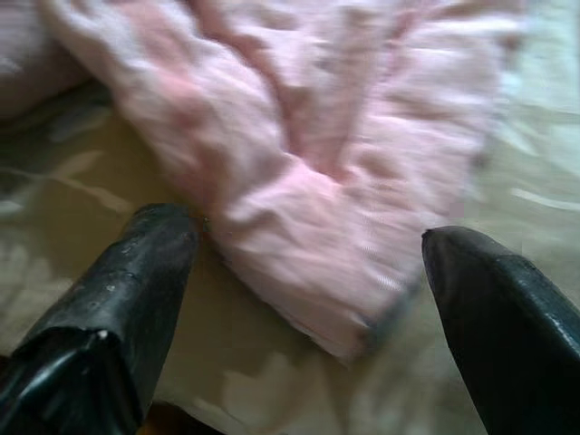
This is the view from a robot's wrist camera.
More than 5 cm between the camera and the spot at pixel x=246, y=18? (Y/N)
Y
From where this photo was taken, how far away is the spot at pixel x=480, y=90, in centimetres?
About 14.0 cm.
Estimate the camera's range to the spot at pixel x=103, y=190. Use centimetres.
About 13.3 cm from the camera.
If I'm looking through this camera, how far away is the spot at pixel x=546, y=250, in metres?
I'd say 0.128 m.
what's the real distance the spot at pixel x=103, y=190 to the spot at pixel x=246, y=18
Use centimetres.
My estimate is 7.9 cm.
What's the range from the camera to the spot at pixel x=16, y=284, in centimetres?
Around 13.7 cm.
